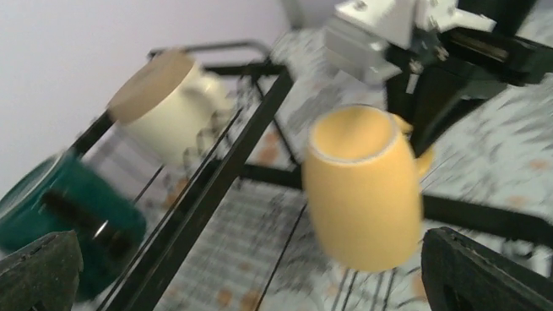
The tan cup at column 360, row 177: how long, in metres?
0.117 metres

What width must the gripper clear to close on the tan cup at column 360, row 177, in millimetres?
72 millimetres

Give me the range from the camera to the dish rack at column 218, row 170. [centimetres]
26.0 centimetres

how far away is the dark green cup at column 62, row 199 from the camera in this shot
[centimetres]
23.5 centimetres

